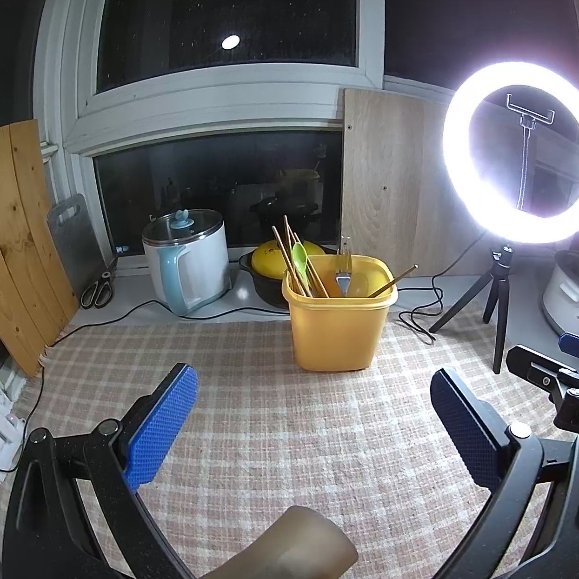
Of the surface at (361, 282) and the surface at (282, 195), the surface at (282, 195) is higher.
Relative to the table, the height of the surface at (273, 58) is 47.1 centimetres.
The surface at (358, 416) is 0.0 centimetres above the table.
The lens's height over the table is 33.3 centimetres.
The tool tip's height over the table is 23.2 centimetres.
